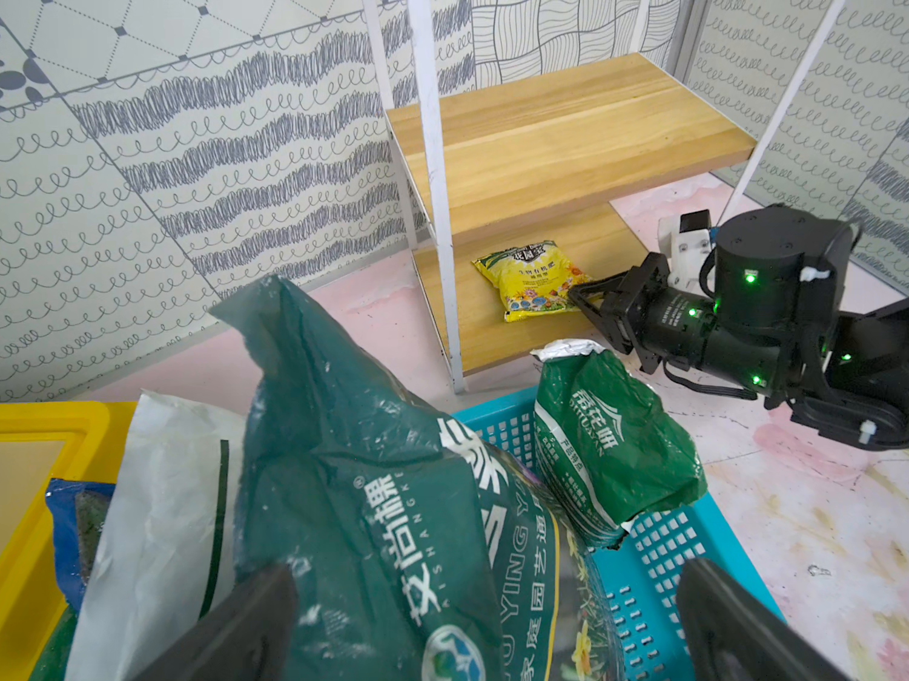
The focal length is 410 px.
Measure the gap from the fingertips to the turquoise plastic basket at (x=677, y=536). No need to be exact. 0.28 metres
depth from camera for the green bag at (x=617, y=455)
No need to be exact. 0.24 metres
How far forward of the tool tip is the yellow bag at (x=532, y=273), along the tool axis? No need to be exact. 0.42 metres
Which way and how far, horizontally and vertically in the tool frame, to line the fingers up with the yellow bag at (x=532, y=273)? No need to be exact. 0.06 metres right, then 0.05 metres down
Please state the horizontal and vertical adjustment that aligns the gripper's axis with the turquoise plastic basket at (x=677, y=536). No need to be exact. 0.15 metres right, then 0.17 metres down
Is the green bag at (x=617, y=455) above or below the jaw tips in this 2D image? above
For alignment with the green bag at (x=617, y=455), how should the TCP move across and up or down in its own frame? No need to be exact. 0.08 metres right, then 0.07 metres down
